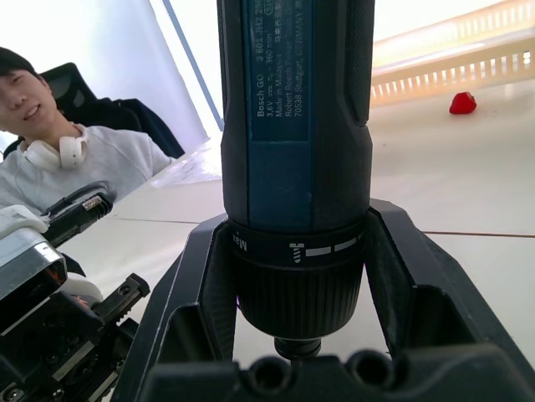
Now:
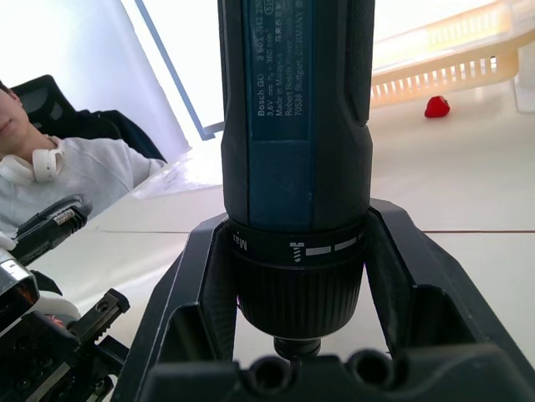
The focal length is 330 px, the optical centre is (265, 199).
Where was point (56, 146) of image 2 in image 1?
[81, 134]
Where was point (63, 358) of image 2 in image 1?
[88, 336]
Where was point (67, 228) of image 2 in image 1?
[94, 214]
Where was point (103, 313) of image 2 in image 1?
[125, 296]
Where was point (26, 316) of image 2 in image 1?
[54, 295]
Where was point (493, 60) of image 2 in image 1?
[527, 55]
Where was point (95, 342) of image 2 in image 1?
[117, 324]
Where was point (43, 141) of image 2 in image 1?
[70, 129]
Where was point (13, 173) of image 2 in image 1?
[40, 158]
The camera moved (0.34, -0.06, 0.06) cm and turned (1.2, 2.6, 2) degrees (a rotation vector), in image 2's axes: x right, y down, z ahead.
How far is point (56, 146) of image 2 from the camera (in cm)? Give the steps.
In image 1: (81, 134)
Lens distortion: small
With the camera's turn undone = (81, 134) rotated by (-1.2, -2.6, -2) degrees = (59, 146)
Parallax in x = 59 - 56 = 3 px, too small to triangulate
Estimated depth ≈ 91.4 cm
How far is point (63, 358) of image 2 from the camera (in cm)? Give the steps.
In image 1: (88, 336)
Lens distortion: small
With the camera's turn undone = (88, 336) rotated by (-1.2, -2.6, -2) degrees = (72, 354)
Parallax in x = 72 - 63 = 9 px, too small to triangulate
Estimated depth ≈ 14.3 cm
